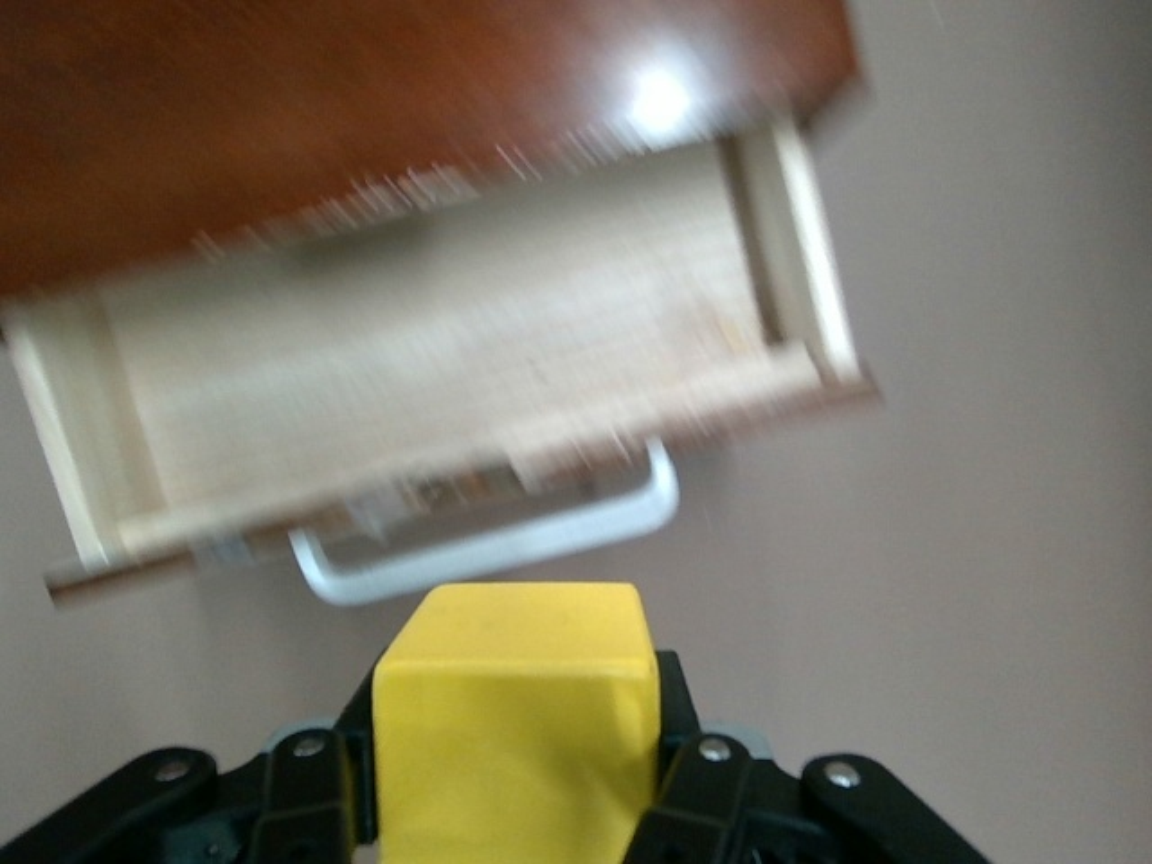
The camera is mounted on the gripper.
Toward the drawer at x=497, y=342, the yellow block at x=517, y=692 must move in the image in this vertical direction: up.
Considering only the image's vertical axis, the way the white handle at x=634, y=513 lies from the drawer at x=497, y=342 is down.
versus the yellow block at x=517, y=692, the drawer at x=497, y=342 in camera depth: farther
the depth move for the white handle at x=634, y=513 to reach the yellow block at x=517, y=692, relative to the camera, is closer
